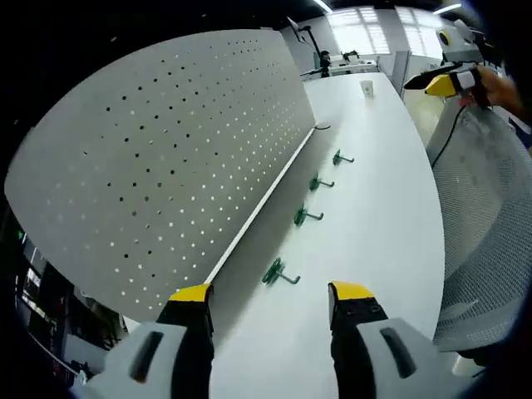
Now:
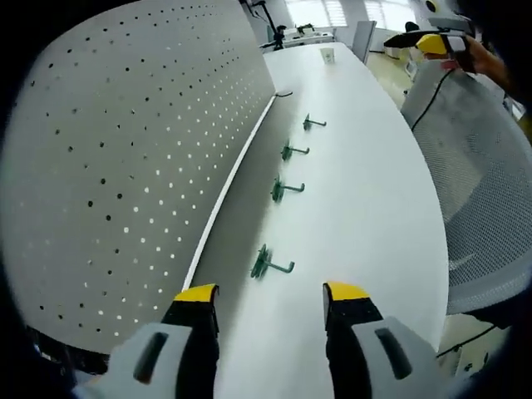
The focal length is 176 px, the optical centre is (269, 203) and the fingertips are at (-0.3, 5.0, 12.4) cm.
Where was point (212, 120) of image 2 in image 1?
[253, 149]
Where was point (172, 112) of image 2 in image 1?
[218, 140]
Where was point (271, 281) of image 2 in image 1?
[279, 290]
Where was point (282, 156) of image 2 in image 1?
[309, 187]
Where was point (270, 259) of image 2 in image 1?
[282, 270]
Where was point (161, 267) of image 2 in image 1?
[183, 272]
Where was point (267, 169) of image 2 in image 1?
[294, 198]
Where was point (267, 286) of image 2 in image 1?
[275, 293]
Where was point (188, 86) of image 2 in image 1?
[234, 117]
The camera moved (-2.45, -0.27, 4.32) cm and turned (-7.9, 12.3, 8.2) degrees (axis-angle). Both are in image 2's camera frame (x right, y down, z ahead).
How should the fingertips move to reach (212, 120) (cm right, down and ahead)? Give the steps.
In image 1: (253, 149)
Lens distortion: too large to triangulate
Estimated depth: about 25.3 cm
Right of the camera: about -9.3 cm
Down from the camera: about -13.5 cm
From the fingertips = (right, down, depth) - fingertips = (-9.3, -13.5, 25.3) - (-0.3, 5.0, 12.4) = (-9.0, -18.5, 12.9) cm
Is that point where the fingertips would close? no
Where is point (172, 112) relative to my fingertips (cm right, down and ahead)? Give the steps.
In image 1: (218, 140)
Lens distortion: too large to triangulate
Estimated depth: about 17.9 cm
Right of the camera: about -12.5 cm
Down from the camera: about -11.7 cm
From the fingertips = (right, down, depth) - fingertips = (-12.5, -11.7, 17.9) - (-0.3, 5.0, 12.4) = (-12.2, -16.7, 5.5) cm
Is that point where the fingertips would close? no
